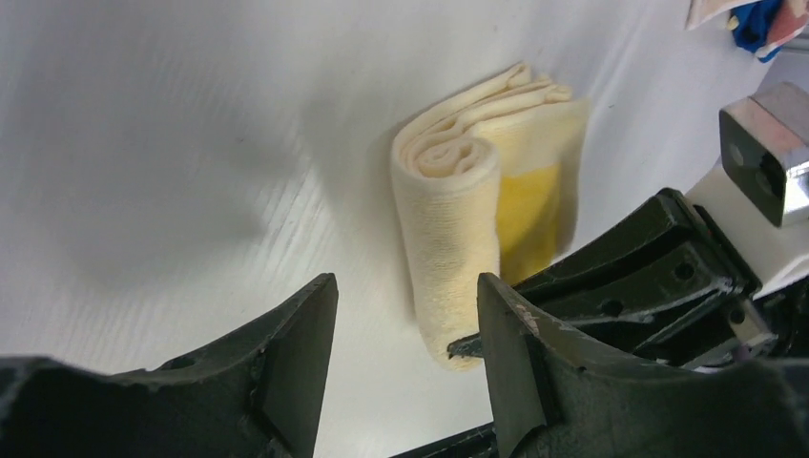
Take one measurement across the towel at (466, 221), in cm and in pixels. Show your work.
True span ≈ 15.2 cm
Edges: (433, 356), (505, 71)
Span in pixels = √((505 - 433)² + (356 - 71)²) = 294 px
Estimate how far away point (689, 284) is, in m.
0.167
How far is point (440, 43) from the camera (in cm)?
17.1
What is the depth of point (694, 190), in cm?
20.0
